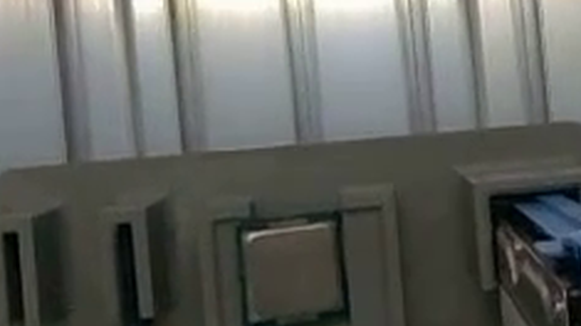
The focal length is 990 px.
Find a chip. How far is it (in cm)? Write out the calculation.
Location: (292, 272)
Edges: (242, 277), (341, 268)
Span in the image = sqrt((341 - 242)**2 + (277 - 268)**2) = 99 px
Actual span ~ 3.2 cm
Distance from the camera = focal length * actual span / span in the image = 990 * 3.2 / 99 = 32.0 cm
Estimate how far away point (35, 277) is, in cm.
30.8
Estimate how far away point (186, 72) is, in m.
0.345
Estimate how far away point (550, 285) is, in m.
0.206
